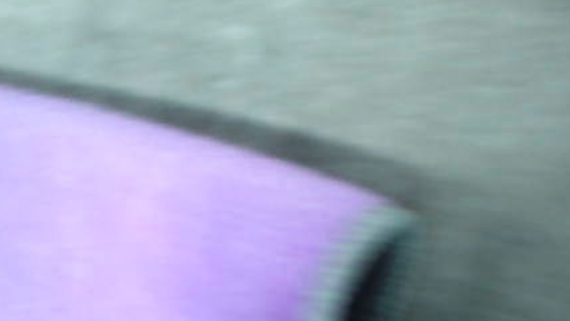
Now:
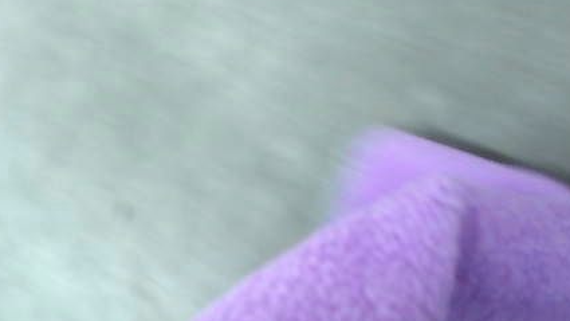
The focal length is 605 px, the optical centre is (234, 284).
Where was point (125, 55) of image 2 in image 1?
out of view
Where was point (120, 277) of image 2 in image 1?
out of view
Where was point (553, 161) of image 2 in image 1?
out of view
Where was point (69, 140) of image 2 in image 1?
out of view
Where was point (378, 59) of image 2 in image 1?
out of view
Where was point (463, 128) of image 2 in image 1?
out of view
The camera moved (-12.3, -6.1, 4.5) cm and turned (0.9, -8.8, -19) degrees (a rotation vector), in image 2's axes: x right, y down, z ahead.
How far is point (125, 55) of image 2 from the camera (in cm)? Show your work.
Same point in image 1: out of view, so can't triangulate
Estimated depth ≈ 36.9 cm
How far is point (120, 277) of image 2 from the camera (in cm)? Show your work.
Same point in image 1: out of view, so can't triangulate
Estimated depth ≈ 32.3 cm
